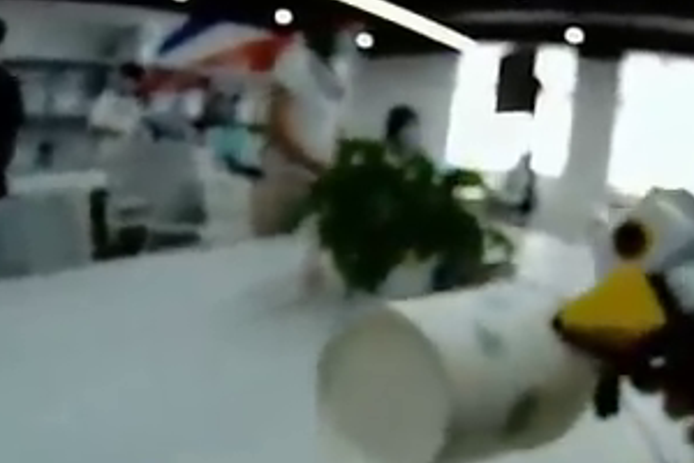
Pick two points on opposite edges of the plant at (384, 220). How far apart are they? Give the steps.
True size ≈ 36.6 cm
Opposite edges: (309, 197), (499, 257)
Apparent size = √((499 - 309)² + (257 - 197)²) = 199 px
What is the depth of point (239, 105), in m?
5.061
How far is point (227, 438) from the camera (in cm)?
49.1
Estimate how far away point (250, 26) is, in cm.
522.9
